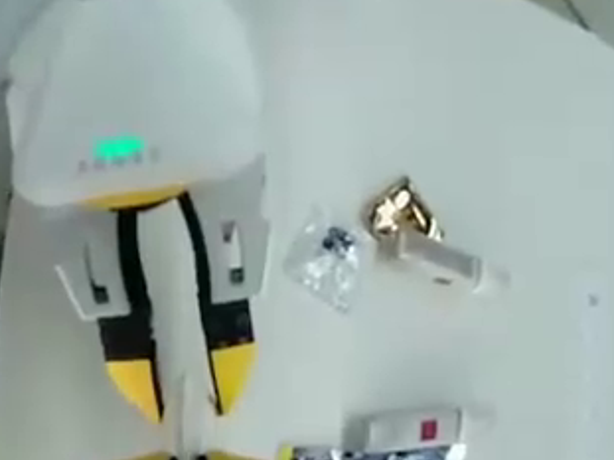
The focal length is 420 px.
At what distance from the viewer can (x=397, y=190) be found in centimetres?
36.0

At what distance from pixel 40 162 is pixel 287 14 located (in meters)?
0.40

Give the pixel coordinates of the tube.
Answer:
(182, 449)

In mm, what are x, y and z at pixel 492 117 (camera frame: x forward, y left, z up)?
(427, -217, 127)

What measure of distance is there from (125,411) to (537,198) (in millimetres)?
448

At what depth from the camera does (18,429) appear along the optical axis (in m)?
0.23

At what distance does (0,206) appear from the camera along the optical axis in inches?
12.05

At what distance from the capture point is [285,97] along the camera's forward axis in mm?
368

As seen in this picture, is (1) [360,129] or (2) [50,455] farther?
(1) [360,129]

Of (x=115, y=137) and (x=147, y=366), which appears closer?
(x=115, y=137)

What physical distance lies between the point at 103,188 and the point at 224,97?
3.3 cm

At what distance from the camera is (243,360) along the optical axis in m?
0.18

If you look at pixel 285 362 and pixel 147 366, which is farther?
pixel 285 362

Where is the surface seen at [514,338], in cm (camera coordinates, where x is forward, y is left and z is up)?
(34.8, -20.2, -9.3)

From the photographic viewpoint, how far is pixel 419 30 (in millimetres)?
447

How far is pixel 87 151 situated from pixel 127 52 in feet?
0.07

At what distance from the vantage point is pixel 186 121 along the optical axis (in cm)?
8.2

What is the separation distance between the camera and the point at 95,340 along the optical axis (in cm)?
26.5
